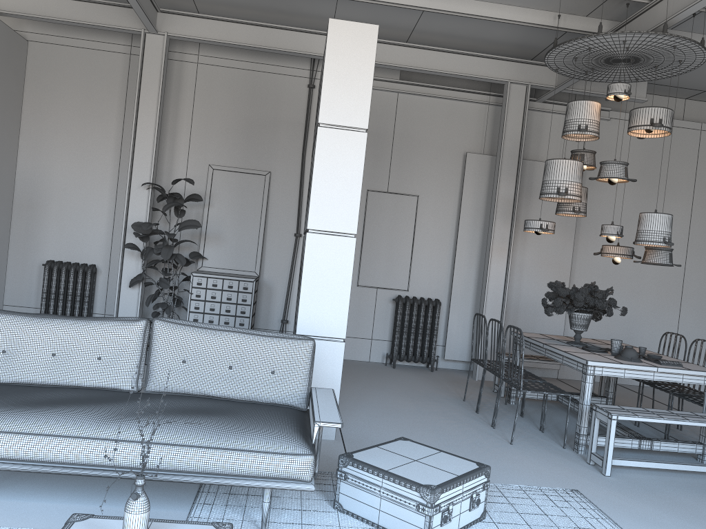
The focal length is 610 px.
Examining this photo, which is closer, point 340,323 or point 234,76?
point 340,323

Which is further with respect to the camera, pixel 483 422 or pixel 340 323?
pixel 483 422

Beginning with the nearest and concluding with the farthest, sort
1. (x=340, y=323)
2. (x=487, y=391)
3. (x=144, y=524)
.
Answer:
1. (x=144, y=524)
2. (x=340, y=323)
3. (x=487, y=391)

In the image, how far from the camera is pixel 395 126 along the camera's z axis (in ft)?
27.5

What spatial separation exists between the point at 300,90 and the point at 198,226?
7.89 ft

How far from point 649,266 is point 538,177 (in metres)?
2.14

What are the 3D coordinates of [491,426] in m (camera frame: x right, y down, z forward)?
(1.29, 1.50, 5.68)

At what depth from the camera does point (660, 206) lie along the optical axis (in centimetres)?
879

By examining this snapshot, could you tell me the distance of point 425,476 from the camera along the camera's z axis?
3.30m

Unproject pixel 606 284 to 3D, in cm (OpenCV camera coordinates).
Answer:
(362, 29, 874)

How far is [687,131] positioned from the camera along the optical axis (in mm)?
8792

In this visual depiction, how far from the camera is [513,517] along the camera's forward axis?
3.64 meters

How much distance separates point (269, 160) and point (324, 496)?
546 cm

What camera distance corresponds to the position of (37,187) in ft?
26.2

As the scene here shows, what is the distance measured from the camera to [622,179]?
19.2 feet

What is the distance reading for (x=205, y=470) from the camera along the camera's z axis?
301 centimetres

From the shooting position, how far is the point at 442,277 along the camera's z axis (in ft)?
27.9

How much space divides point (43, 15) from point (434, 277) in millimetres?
5906

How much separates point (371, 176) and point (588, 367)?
424cm

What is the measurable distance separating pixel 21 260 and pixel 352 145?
549 cm

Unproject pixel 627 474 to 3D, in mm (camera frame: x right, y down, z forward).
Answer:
(2116, 1617, 4709)

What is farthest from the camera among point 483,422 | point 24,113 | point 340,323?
point 24,113

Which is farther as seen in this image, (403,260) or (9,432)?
(403,260)
